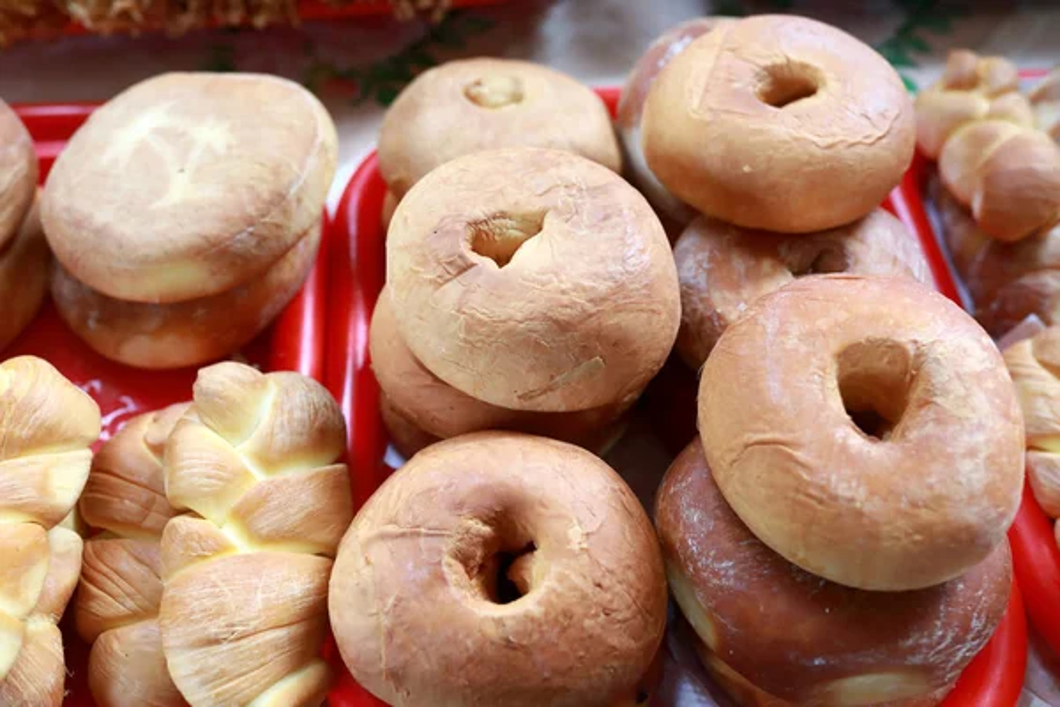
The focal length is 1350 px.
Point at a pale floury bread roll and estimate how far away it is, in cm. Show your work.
Position in the image: (188, 184)
Edge pixels: (50, 241), (333, 124)
Size in the image = √((333 - 50)² + (241 - 124)²) = 306 px
True size ≈ 13.2 cm
Distance from the camera = focal length · true size / size in the image = 1350 · 13.2 / 306 = 58.2 cm
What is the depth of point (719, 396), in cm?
47.1
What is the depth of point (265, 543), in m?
0.513
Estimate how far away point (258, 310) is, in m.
0.621
